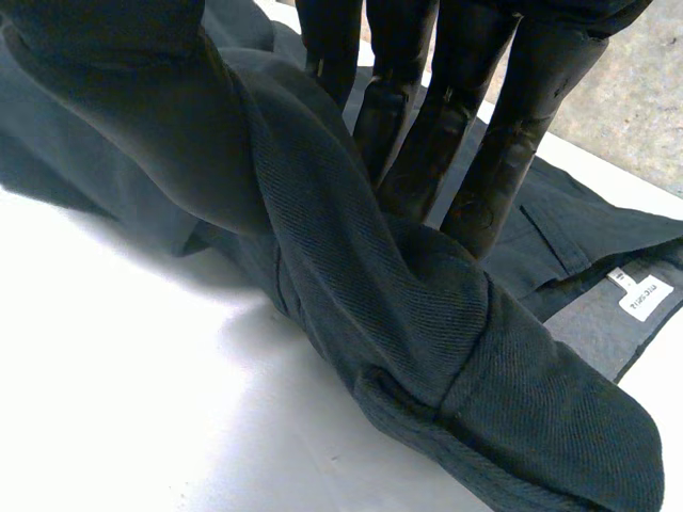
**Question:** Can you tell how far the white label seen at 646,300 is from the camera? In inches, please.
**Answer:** about 10.8 in

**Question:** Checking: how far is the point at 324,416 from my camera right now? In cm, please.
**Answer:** about 15.8 cm

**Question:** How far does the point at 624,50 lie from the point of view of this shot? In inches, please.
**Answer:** about 20.9 in

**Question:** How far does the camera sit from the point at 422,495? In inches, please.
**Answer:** about 5.8 in

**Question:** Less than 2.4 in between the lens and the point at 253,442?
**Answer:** no

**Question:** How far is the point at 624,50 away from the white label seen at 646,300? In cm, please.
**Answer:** about 42.0 cm

